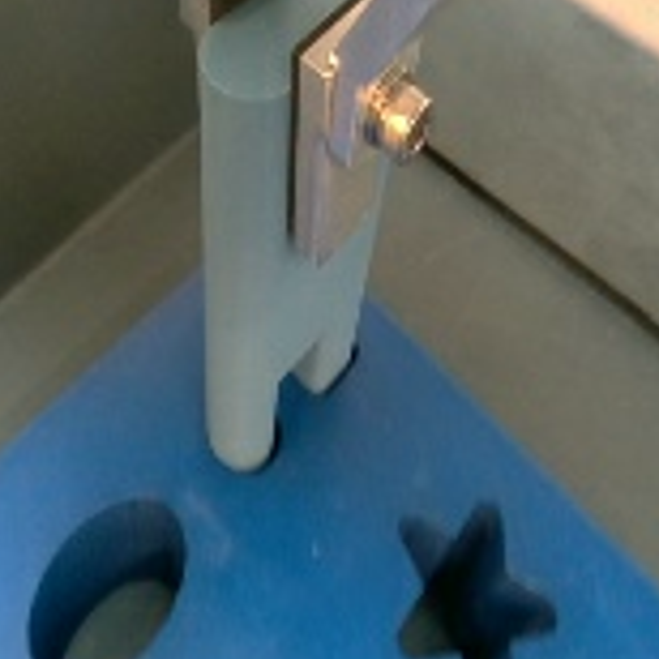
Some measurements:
- Is the spot at pixel x=331, y=528 further away from the camera than the spot at pixel x=382, y=104?
1) No 2) Yes
- 2
- Not the pixel distance, the real one: how far is the spot at pixel x=130, y=656 from the spot at pixel x=57, y=412?
1) 4.3 centimeters 2) 6.1 centimeters
- 2
- Work out how far the spot at pixel x=652, y=220 is from the spot at pixel x=57, y=301.
1) 52.1 centimeters 2) 12.7 centimeters 3) 25.7 centimeters 4) 105.6 centimeters
- 3
- How far does the camera sit from the spot at pixel x=57, y=412?
1) 78.1 centimeters 2) 38.9 centimeters 3) 19.4 centimeters
- 3
